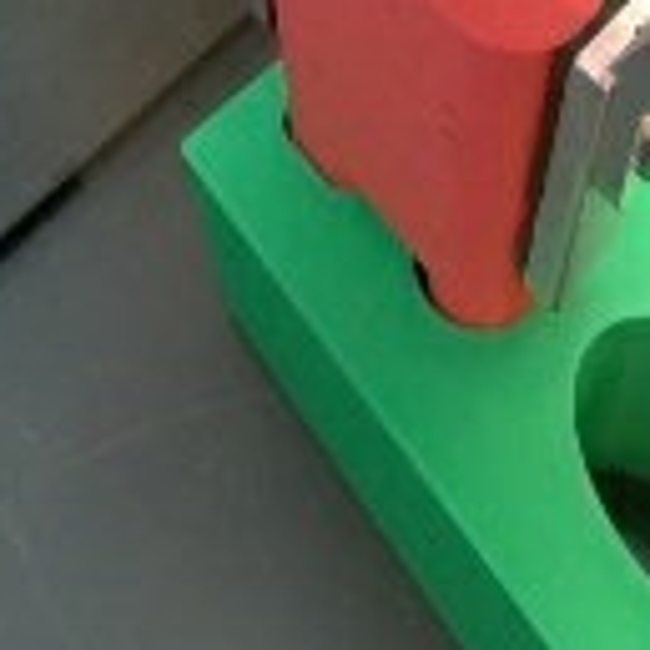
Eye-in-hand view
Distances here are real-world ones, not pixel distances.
Input: How far are pixel x=27, y=62 and pixel x=173, y=133 from each other? Use a full sentence.
Output: The actual distance between pixel x=27, y=62 and pixel x=173, y=133 is close to 4.5 centimeters.
Input: nearer the camera? pixel x=304, y=597 or pixel x=168, y=214
Use a full sentence.
Output: Comparing how far pixel x=304, y=597 and pixel x=168, y=214 are from the camera, the nearer is pixel x=304, y=597.
Input: From the camera's point of view, is pixel x=27, y=62 or pixel x=158, y=466 farther away? Use a full sentence.
Output: Comparing pixel x=158, y=466 with pixel x=27, y=62, the object at greater depth is pixel x=27, y=62.
